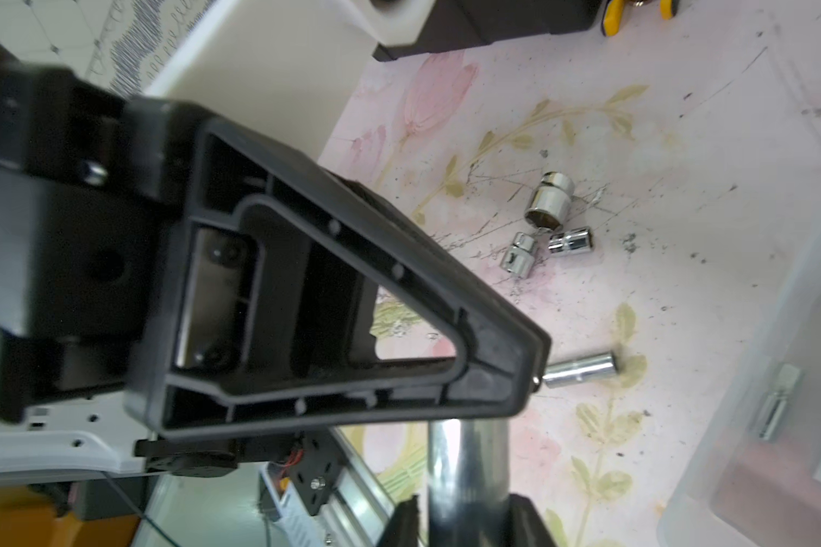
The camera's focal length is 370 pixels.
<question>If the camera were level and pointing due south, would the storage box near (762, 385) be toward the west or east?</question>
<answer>west</answer>
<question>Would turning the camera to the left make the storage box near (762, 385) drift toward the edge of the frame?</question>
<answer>yes</answer>
